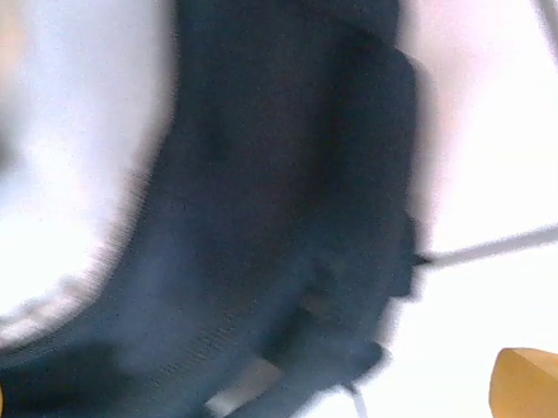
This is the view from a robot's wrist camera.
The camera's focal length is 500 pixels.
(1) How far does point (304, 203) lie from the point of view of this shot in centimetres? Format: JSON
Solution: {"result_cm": 16}
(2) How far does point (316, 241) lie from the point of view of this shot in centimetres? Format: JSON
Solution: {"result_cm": 16}
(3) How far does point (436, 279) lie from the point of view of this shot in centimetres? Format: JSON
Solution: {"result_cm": 18}
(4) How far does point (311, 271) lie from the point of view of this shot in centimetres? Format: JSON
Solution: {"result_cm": 16}
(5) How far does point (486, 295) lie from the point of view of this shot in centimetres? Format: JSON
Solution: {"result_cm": 18}
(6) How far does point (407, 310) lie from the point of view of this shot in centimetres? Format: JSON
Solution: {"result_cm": 18}
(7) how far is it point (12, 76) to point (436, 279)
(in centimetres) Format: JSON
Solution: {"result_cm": 18}
